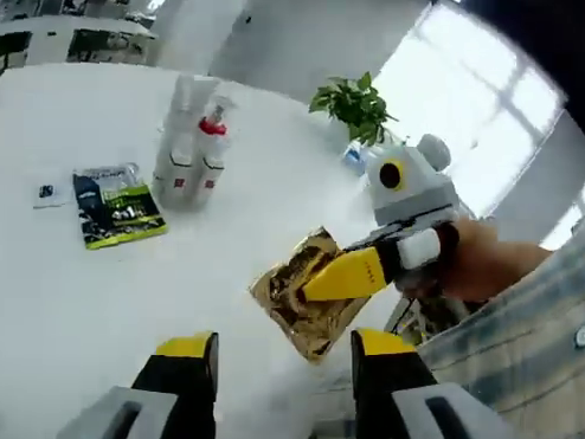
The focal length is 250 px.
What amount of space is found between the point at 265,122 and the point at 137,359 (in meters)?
0.848

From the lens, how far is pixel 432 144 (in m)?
0.191

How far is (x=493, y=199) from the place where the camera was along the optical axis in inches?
72.60

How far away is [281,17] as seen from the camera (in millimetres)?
2443

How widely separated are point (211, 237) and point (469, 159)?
8.117 feet

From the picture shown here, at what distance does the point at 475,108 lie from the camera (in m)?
1.753

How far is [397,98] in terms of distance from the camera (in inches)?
84.93

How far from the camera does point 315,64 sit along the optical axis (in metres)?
2.439

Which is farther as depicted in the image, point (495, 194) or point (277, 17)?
point (277, 17)

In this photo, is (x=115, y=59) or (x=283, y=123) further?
(x=115, y=59)

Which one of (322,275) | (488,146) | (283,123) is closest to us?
(322,275)

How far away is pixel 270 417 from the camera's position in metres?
0.203

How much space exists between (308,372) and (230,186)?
1.137 feet

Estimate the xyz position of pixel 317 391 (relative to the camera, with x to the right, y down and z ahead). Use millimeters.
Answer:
(34, 211, 255)

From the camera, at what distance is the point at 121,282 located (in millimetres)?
222

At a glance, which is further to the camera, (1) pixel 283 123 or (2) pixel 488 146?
(2) pixel 488 146

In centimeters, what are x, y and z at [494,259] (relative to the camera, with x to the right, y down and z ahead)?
(17.1, 3.4, 15.9)

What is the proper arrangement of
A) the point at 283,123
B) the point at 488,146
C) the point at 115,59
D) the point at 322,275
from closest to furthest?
the point at 322,275 → the point at 283,123 → the point at 488,146 → the point at 115,59

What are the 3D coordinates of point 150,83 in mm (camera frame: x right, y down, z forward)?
(-459, -449, 635)

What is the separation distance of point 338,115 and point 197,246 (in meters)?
0.943

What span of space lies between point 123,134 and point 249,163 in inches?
11.56

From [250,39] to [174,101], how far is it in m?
3.403

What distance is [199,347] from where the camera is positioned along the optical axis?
0.279ft
